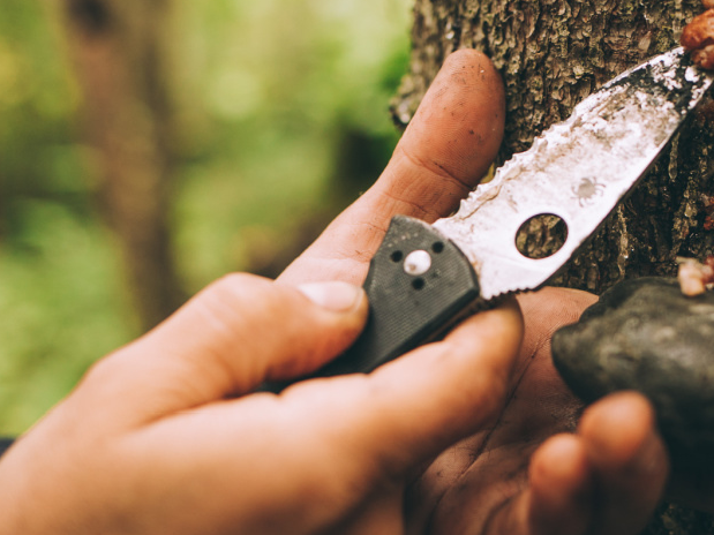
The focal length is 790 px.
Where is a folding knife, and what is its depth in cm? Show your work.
Location: (512, 200)
Opposite edges: (318, 374), (698, 69)
Apparent size = sqrt((698 - 318)^2 + (374 - 69)^2) = 487 px
True size ≈ 13.0 cm
Depth = focal length * true size / apparent size = 790 * 13.0 / 487 = 21.1 cm
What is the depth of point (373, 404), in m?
0.18
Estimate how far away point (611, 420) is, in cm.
17.0
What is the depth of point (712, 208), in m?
0.22
